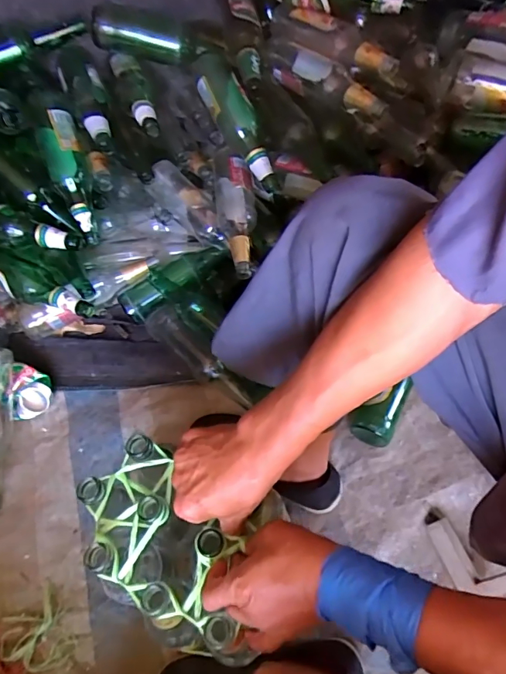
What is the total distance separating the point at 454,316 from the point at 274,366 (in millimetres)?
238

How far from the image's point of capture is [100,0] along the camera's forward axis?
74.5cm

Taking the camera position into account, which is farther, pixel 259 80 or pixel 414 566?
pixel 259 80

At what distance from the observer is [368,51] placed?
710 mm

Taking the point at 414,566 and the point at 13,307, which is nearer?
the point at 414,566

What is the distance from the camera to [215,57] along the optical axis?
0.74 m

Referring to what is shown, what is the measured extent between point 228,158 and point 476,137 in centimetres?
41.8

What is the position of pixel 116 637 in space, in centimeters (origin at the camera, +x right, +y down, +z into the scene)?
(-18.7, 41.1, 60.9)

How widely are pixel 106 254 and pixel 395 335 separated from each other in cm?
67.8

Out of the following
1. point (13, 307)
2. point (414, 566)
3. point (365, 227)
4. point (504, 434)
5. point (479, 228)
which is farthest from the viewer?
point (13, 307)

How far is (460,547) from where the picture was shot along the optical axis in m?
0.62

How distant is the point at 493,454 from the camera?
38.3 centimetres

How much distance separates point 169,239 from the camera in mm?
870

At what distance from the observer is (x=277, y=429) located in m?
0.36

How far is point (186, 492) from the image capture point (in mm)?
391

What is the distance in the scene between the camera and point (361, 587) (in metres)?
0.32

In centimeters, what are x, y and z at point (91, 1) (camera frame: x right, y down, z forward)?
(-26.9, -56.1, 74.2)

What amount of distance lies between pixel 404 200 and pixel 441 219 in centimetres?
7.3

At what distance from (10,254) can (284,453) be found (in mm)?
623

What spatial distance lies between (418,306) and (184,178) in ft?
2.12

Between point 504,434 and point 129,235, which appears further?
point 129,235

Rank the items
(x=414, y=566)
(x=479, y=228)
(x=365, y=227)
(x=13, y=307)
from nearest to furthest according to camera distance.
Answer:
(x=479, y=228)
(x=365, y=227)
(x=414, y=566)
(x=13, y=307)

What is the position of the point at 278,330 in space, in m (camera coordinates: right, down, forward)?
(0.026, -0.007, 0.460)
